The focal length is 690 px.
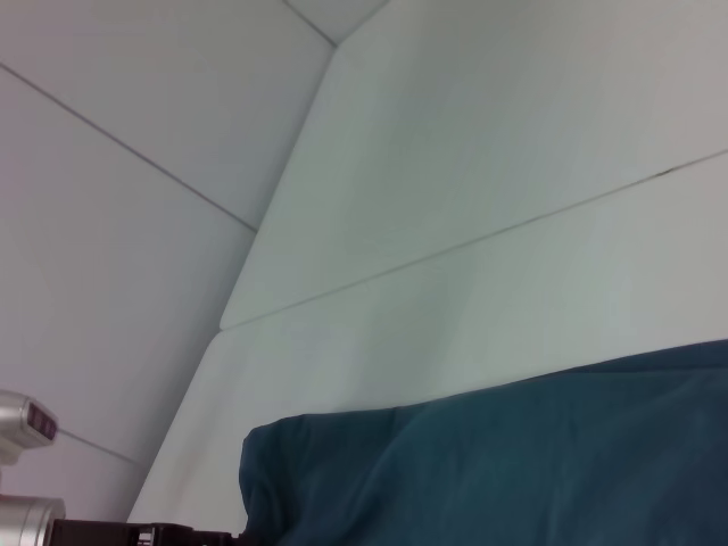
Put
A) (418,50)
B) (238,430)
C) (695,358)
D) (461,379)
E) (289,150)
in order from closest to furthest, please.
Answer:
(695,358) < (461,379) < (238,430) < (418,50) < (289,150)

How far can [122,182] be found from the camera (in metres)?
1.02

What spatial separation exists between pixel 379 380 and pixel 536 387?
188 mm

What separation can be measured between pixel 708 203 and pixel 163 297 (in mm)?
815

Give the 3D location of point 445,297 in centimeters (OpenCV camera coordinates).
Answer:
(6.3, 1.8, 58.3)

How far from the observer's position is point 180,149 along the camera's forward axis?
1.08 metres

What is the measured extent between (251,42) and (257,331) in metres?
0.56

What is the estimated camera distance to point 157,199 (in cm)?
104.7

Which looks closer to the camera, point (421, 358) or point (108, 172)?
point (421, 358)

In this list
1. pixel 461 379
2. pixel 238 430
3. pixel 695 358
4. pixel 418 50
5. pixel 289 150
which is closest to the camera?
pixel 695 358

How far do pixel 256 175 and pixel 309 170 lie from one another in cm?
13.0

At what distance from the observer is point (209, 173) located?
3.619 ft

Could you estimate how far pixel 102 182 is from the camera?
1000mm

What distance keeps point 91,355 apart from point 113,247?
15.7 cm

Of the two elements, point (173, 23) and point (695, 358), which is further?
point (173, 23)

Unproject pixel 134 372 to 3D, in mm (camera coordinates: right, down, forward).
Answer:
(-344, 140, 1010)

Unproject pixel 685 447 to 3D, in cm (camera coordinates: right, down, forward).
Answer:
(15.2, 8.3, 33.6)

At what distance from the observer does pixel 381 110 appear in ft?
3.11

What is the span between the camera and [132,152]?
102.9 cm

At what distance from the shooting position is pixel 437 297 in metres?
0.59

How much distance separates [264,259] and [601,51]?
23.13 inches

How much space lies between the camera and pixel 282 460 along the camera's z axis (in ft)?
2.12

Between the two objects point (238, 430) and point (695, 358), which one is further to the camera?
point (238, 430)
